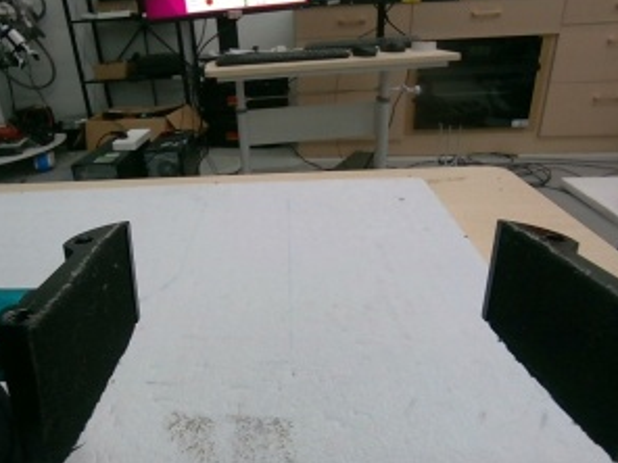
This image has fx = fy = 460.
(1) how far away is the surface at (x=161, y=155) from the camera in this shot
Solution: 1740 millimeters.
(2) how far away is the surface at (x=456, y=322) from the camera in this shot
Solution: 245 millimeters.
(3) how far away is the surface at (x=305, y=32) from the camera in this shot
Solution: 2440 millimeters.
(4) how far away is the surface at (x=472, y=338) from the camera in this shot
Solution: 234 millimeters.
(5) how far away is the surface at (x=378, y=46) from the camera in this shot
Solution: 1606 millimeters.
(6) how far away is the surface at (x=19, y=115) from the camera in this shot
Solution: 2865 millimeters.
